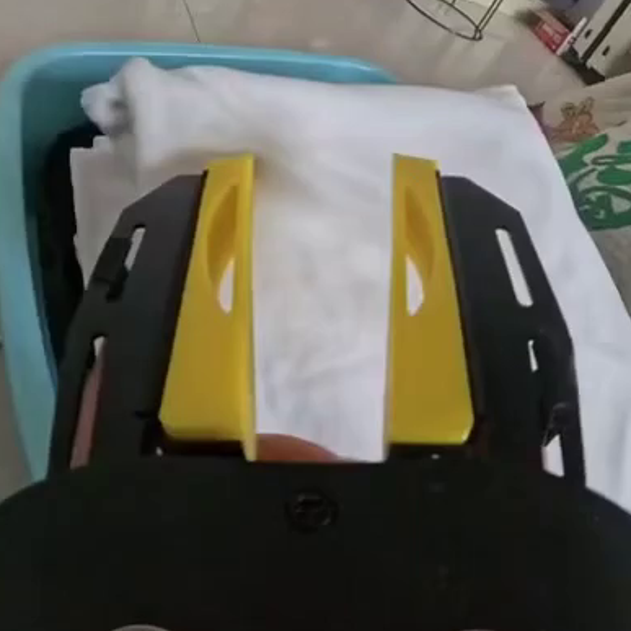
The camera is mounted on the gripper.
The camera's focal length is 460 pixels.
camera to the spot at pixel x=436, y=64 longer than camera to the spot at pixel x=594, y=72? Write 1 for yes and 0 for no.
0
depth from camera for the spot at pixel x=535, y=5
2.58 m.
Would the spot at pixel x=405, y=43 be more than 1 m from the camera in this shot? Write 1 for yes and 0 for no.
1
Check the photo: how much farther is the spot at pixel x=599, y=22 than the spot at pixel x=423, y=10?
0.31 m.
